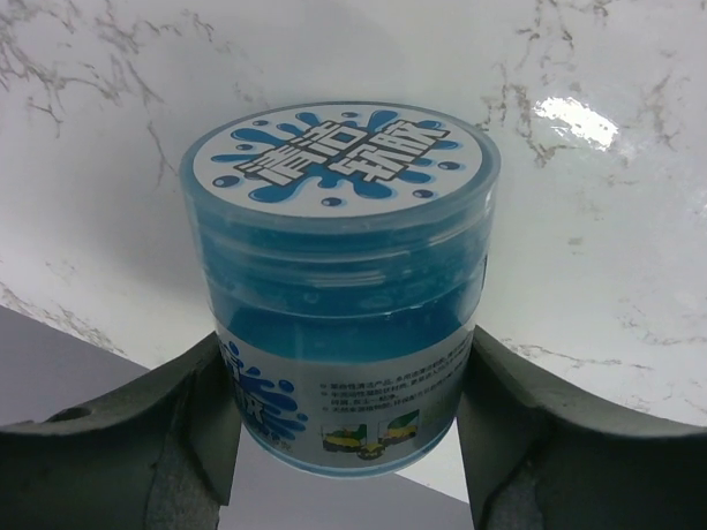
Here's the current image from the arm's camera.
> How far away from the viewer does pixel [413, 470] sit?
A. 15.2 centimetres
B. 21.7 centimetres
B
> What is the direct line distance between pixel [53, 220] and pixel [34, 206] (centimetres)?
0.7 centimetres.
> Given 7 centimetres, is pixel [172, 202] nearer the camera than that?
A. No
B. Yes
A
